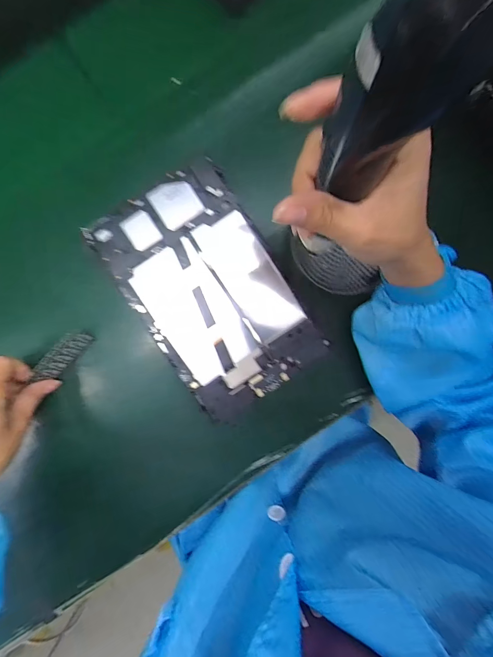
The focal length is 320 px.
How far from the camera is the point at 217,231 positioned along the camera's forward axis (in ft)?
1.069

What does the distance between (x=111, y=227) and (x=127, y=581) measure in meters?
1.281

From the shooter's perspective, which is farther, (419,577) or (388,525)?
(388,525)

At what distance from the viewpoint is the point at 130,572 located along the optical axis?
1.107m

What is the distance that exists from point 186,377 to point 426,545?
243 mm

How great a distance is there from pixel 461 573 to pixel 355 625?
0.079 meters

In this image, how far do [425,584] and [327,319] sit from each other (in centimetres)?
21.8

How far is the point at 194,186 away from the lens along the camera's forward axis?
12.60 inches

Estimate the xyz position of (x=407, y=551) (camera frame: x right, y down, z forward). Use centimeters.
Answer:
(11.8, 16.3, 23.1)

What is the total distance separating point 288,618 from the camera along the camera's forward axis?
206 millimetres

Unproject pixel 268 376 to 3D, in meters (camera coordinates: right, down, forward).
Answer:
(0.023, 0.050, 0.331)

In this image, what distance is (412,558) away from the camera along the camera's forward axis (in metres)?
0.227

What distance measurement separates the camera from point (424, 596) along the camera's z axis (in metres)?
0.206

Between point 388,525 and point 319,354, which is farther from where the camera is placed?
point 319,354

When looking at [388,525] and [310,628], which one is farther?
[388,525]

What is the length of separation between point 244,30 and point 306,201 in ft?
0.891

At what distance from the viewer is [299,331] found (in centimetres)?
33.2

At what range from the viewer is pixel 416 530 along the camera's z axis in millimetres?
241

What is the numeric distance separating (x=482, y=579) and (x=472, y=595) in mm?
13

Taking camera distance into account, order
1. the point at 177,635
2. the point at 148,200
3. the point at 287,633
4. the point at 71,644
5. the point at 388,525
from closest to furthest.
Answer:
the point at 287,633, the point at 177,635, the point at 388,525, the point at 148,200, the point at 71,644

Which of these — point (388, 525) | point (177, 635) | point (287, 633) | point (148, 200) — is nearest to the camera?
point (287, 633)

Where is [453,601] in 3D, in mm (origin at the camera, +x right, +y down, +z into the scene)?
(131, 172, 200)

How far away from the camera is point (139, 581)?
43.48 inches
